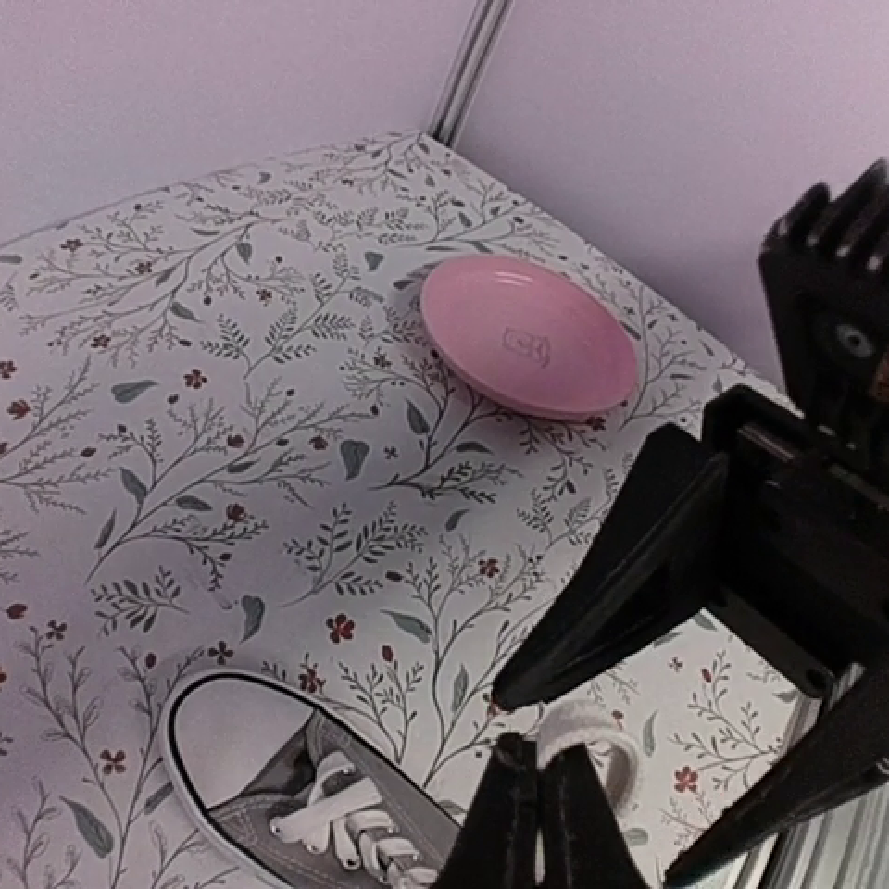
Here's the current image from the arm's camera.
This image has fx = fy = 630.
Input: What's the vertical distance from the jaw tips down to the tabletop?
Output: I'd estimate 23.4 centimeters.
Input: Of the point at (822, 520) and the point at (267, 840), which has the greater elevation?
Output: It's the point at (822, 520).
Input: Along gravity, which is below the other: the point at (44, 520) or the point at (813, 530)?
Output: It's the point at (44, 520).
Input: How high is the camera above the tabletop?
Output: The camera is at 33.0 centimeters.
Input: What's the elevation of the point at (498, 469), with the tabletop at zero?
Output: It's 0.0 centimeters up.
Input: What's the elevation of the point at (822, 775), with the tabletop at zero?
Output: It's 24.0 centimeters up.
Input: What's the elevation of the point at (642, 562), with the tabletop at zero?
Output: Its height is 22.2 centimeters.
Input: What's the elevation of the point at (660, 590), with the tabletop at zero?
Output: Its height is 20.1 centimeters.
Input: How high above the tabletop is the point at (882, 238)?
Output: Its height is 31.3 centimeters.
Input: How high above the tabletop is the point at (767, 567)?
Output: It's 21.6 centimeters up.
